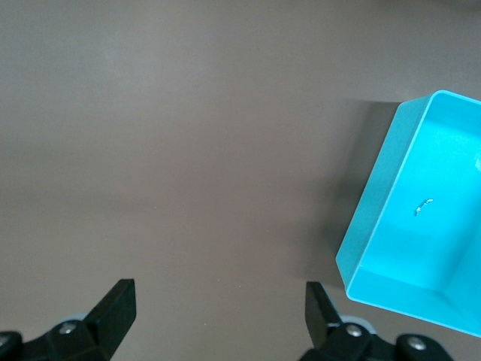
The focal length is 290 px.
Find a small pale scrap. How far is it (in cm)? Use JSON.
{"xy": [428, 201], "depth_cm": 50.7}
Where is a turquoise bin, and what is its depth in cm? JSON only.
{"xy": [408, 259], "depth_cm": 53.4}
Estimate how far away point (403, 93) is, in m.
0.473
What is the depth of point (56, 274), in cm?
56.0
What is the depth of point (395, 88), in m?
0.472
